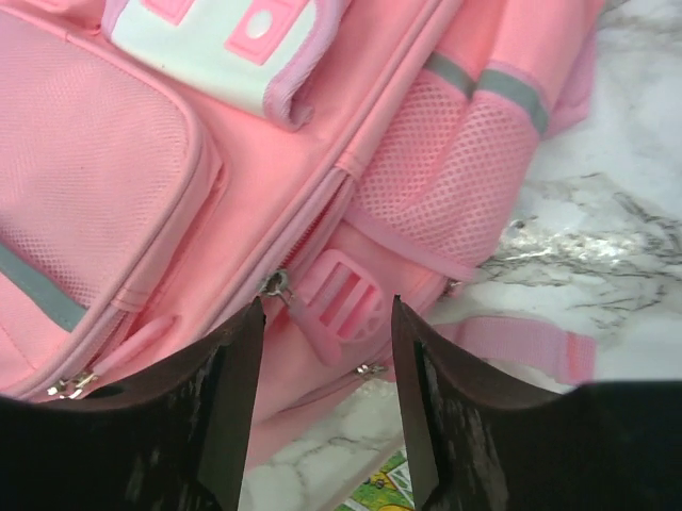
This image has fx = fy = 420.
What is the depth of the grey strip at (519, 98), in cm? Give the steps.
Physical size: about 3.3 cm
Endpoints: (483, 72), (548, 119)
Apparent size = sqrt((548 - 483)^2 + (119 - 72)^2) = 80 px
Depth = focal length * physical size / apparent size = 420 * 3.3 / 80 = 17.3 cm
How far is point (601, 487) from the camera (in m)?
0.034
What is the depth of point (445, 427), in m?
0.071
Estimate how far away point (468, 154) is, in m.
0.162
